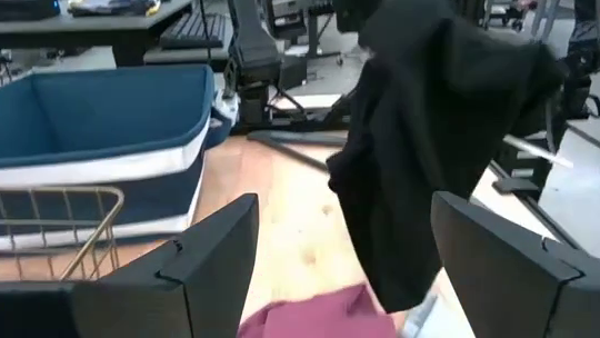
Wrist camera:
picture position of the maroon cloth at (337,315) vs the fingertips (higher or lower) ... Lower.
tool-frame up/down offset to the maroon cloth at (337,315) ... 16.1 centimeters down.
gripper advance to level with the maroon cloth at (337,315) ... 11.4 centimeters.
